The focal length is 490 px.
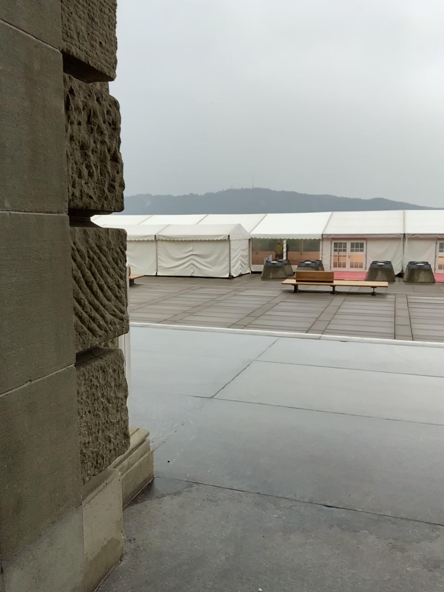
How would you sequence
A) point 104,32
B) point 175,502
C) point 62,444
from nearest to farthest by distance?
point 62,444
point 104,32
point 175,502

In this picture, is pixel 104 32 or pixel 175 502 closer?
pixel 104 32

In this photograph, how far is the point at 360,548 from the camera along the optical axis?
7.24 ft

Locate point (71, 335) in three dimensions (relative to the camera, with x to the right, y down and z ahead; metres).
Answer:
(-0.51, 0.14, 1.67)

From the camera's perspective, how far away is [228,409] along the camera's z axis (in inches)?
155

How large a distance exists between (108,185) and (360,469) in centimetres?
220

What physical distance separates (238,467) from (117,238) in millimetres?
1672

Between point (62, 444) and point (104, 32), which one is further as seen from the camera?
point (104, 32)

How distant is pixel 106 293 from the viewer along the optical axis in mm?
1901

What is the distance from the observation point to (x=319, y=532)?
2322 mm

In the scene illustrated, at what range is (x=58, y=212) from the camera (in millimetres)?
1588

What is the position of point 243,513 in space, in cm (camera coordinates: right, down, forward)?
(10, 110, 248)

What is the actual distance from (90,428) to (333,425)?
221 centimetres

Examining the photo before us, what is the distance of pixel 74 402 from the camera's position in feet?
5.60

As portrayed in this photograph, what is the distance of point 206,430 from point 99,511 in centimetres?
160

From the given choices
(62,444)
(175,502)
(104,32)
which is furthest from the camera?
(175,502)

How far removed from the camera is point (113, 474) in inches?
80.9

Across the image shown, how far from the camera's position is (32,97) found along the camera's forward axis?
1455 mm

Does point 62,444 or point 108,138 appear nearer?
point 62,444

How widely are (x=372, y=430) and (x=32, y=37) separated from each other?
3.12 meters

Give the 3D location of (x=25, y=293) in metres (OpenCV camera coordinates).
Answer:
(-0.58, 0.00, 1.46)

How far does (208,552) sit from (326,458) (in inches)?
45.7

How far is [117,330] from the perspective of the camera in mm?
2020
